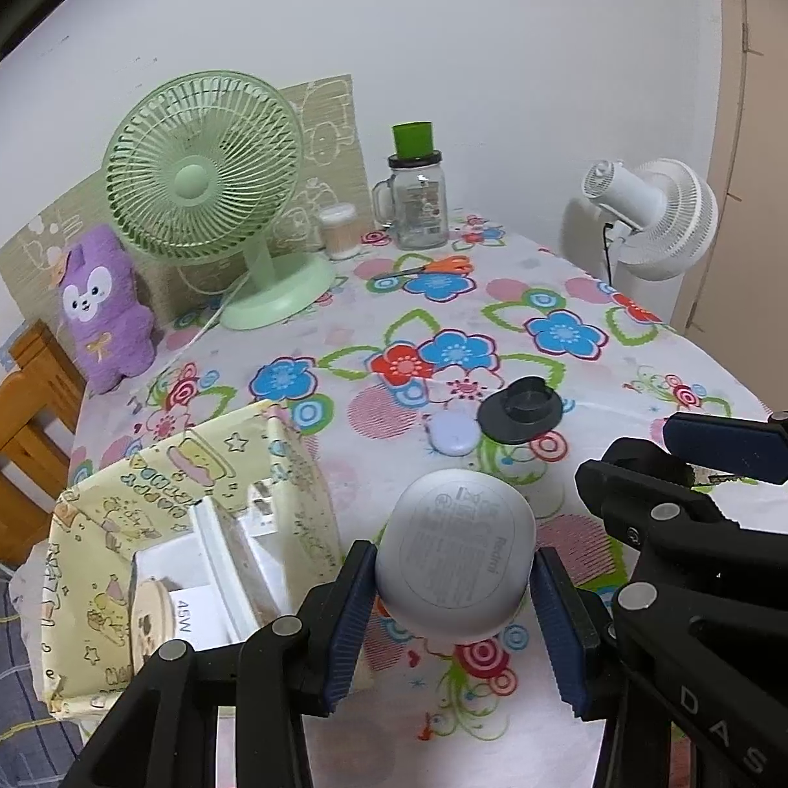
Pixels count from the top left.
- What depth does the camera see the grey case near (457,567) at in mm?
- ~105 mm
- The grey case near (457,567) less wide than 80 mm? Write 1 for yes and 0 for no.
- 1
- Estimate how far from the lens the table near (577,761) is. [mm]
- ~166 mm
